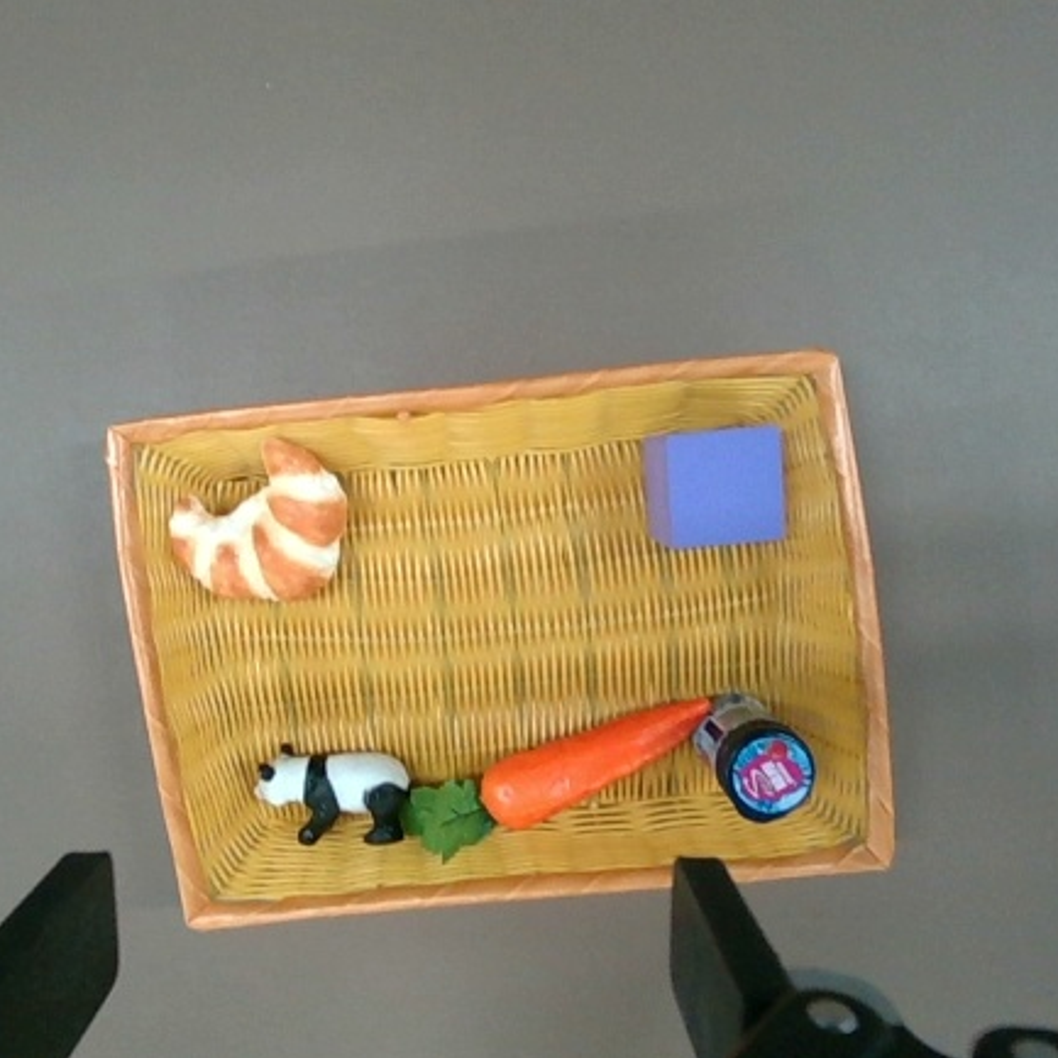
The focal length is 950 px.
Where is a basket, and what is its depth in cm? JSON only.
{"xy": [502, 612], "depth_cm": 56.7}
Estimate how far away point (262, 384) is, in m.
0.567
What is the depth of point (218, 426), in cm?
50.9
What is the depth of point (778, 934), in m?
0.581
